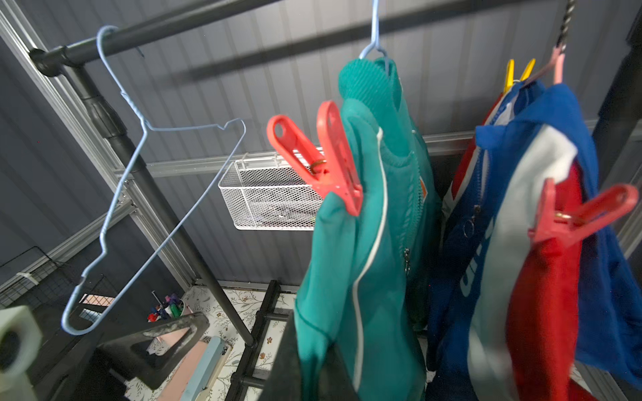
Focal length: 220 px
(1) The spot at (540,46) vs the spot at (56,343): is the first one nearer the camera?
Solution: yes
(2) Check: the spot at (281,93) nearer than 0.2 m to camera?
Solution: no
(3) Which is closer to where the photo was taken from, the spot at (486,175) or the spot at (336,137)? Tell me briefly.
Solution: the spot at (336,137)
(4) From where this photo was taken, how far away is the spot at (112,377)? I need it in meters. Answer in a sentence.
Solution: The depth is 0.181 m.
(5) Give me the range from the camera to the spot at (269,71). I need it in meters. Tell me briefly.
Solution: Around 0.443 m.
